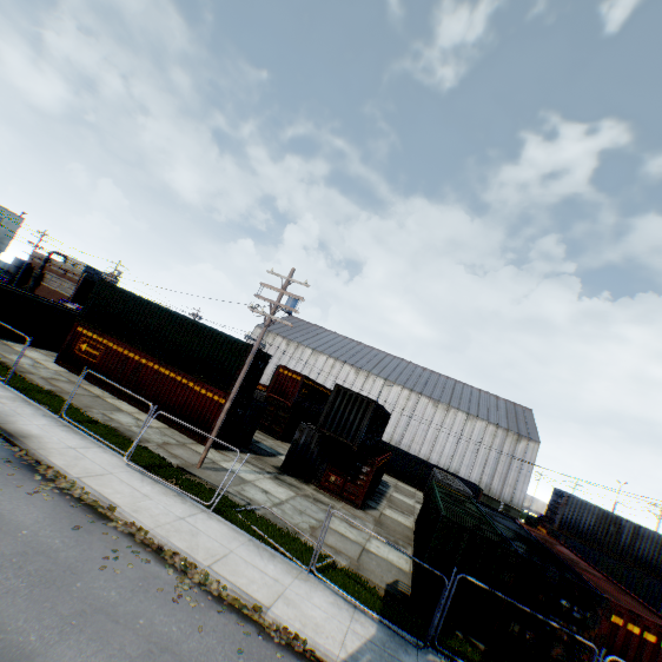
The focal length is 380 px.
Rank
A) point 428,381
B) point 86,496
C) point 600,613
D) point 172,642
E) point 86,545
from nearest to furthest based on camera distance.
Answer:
point 172,642, point 86,545, point 86,496, point 600,613, point 428,381

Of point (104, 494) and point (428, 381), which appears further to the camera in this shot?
point (428, 381)

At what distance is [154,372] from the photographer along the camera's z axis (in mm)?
21905

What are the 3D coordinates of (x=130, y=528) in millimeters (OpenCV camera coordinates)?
(-5306, 5271, 9795)

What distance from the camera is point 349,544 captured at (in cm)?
1512

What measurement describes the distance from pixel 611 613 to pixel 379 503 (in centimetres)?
1520

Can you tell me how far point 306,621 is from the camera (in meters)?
8.87

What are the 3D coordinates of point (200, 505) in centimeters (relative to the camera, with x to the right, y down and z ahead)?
(-440, 600, 1259)

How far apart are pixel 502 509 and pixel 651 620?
140ft

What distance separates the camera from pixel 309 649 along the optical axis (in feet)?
26.8

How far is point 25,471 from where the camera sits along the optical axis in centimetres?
1031

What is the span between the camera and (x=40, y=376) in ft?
63.5

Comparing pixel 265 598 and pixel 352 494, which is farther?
pixel 352 494

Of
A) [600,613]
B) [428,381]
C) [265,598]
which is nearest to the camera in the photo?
[265,598]

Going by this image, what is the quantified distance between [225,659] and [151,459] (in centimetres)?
955

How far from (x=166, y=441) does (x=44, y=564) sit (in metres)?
11.0

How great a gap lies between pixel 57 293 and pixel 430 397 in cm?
5928

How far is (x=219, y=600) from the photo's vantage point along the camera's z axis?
337 inches

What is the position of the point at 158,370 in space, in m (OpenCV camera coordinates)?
(-10.04, 2.41, 21.88)

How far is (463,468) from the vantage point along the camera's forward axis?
51676mm

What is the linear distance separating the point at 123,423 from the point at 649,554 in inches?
1407

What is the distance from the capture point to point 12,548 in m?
7.37
